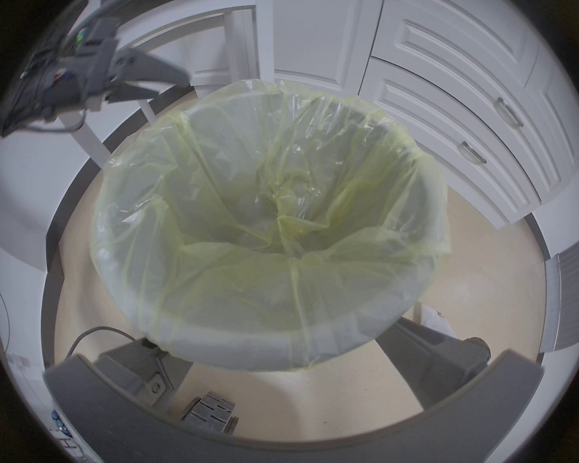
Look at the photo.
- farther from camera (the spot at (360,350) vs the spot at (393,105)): the spot at (393,105)
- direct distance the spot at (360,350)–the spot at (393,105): 617 millimeters
